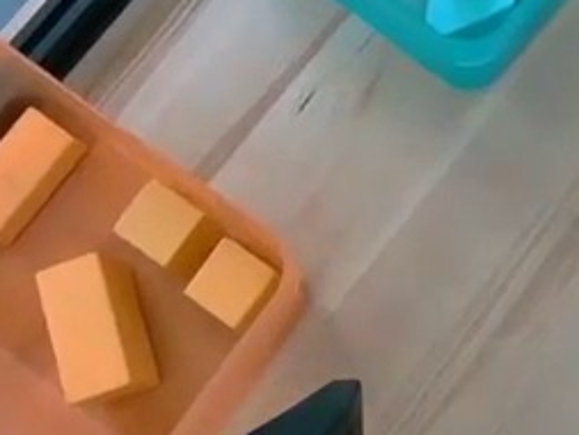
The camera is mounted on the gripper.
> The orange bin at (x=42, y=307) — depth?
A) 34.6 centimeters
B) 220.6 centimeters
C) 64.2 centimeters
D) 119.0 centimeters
A
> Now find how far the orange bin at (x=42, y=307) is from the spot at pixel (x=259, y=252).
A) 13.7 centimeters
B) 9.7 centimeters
B
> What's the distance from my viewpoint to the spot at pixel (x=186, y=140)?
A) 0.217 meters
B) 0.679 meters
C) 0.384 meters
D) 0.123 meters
C
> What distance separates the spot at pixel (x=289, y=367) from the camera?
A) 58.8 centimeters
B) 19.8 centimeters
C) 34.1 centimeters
C
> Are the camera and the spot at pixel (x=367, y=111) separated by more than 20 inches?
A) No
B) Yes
A
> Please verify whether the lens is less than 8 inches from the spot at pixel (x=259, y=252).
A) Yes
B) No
B
